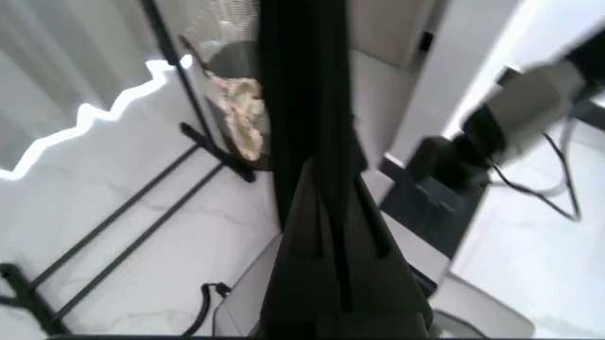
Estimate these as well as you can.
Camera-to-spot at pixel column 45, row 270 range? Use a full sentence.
Along the camera's viewing axis, the spot at pixel column 45, row 270 is 96.4 centimetres out.
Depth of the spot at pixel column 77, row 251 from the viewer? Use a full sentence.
Looking through the camera, the spot at pixel column 77, row 251 is about 100.3 centimetres away.
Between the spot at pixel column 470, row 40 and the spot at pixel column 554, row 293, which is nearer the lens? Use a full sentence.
Of the spot at pixel column 554, row 293 and the spot at pixel column 470, row 40, the one in front from the camera's view is the spot at pixel column 470, row 40.
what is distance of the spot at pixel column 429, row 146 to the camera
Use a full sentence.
Relative to the camera, the spot at pixel column 429, row 146 sits at a depth of 60.4 centimetres.
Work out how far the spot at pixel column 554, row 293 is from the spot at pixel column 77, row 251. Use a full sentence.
The actual distance between the spot at pixel column 554, row 293 and the spot at pixel column 77, row 251 is close to 155.1 centimetres.
